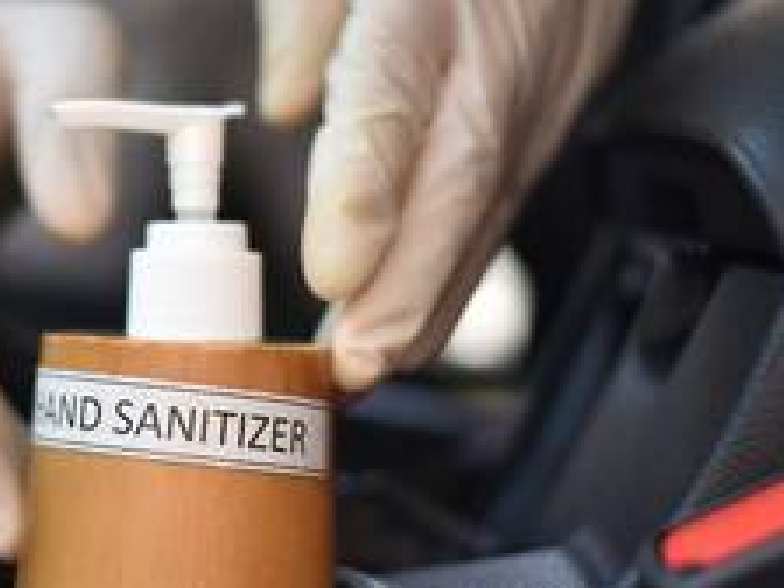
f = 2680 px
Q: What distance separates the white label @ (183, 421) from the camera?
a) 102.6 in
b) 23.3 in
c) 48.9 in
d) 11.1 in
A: b)
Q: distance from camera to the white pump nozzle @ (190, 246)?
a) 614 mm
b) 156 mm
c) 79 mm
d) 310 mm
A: a)
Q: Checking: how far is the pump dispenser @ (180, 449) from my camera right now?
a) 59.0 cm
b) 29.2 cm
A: a)
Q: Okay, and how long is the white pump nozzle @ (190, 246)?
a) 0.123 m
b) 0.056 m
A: b)
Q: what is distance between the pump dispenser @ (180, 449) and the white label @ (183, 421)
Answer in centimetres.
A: 0.6 cm.
